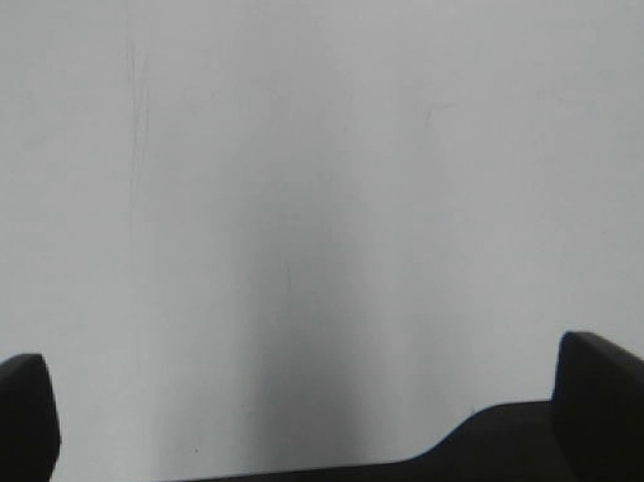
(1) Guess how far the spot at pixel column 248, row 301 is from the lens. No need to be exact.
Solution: Its depth is about 343 millimeters.
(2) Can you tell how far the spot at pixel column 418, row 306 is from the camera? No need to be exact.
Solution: Approximately 353 millimeters.
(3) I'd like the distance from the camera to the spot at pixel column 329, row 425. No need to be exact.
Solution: It's about 333 millimeters away.
